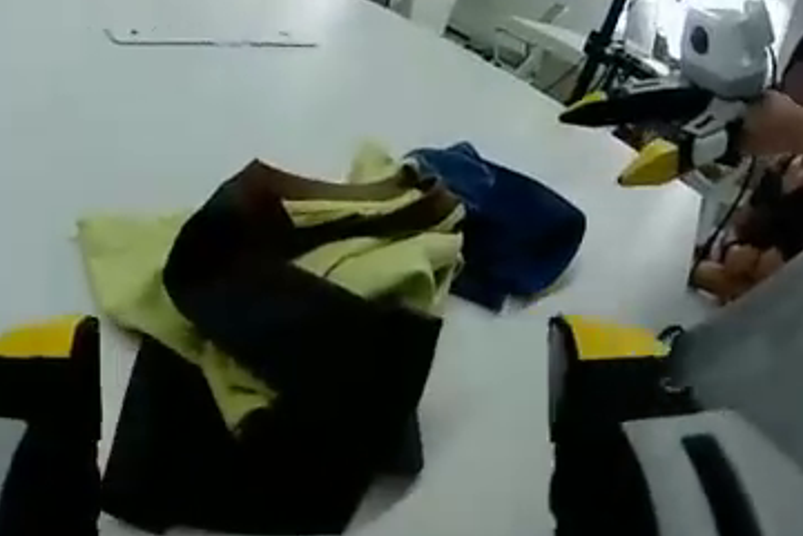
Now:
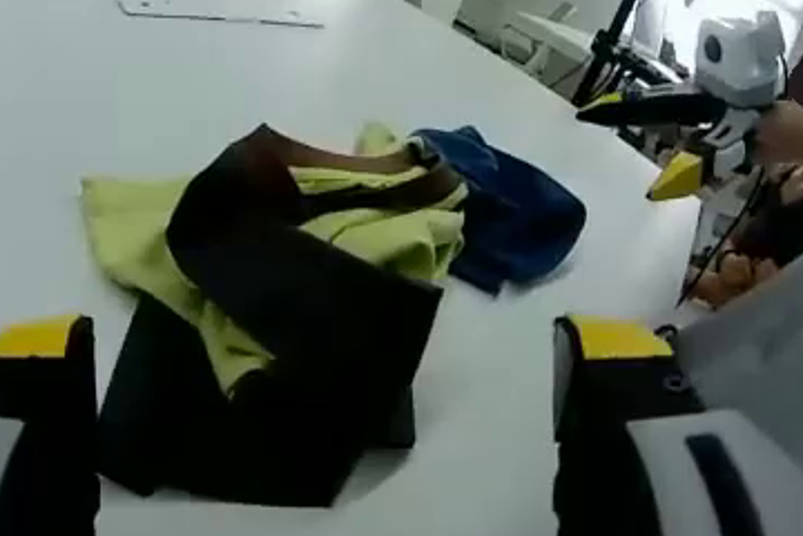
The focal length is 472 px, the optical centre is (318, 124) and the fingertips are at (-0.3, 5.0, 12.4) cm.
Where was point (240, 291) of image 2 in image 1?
[240, 331]
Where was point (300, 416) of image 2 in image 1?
[306, 449]
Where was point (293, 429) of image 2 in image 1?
[300, 462]
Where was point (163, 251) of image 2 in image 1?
[161, 292]
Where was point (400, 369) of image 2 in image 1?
[404, 399]
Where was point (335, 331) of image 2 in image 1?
[337, 366]
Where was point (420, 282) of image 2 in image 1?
[420, 312]
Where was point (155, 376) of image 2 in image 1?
[160, 417]
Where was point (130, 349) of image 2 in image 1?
[135, 390]
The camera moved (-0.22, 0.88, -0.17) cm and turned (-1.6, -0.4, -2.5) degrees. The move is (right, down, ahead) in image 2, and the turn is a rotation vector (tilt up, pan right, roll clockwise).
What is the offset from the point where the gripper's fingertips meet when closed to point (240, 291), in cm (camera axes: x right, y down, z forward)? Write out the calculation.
Same point in image 1: (240, 331)
Lens distortion: too large to triangulate
Estimated depth ≈ 17.7 cm
Right of the camera ≈ -3.1 cm
Down from the camera ≈ 6.6 cm
Offset = (right, down, depth) - fingertips = (-3.1, 6.6, 17.7) - (-0.3, 5.0, 12.4) = (-2.8, 1.6, 5.3) cm
Between the fingers? no
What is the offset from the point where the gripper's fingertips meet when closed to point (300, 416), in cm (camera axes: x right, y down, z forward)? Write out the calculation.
Same point in image 1: (306, 449)
Lens distortion: too large to triangulate
Estimated depth ≈ 15.8 cm
Right of the camera ≈ -0.7 cm
Down from the camera ≈ 11.3 cm
Offset = (right, down, depth) - fingertips = (-0.7, 11.3, 15.8) - (-0.3, 5.0, 12.4) = (-0.4, 6.3, 3.4) cm
Between the fingers? no
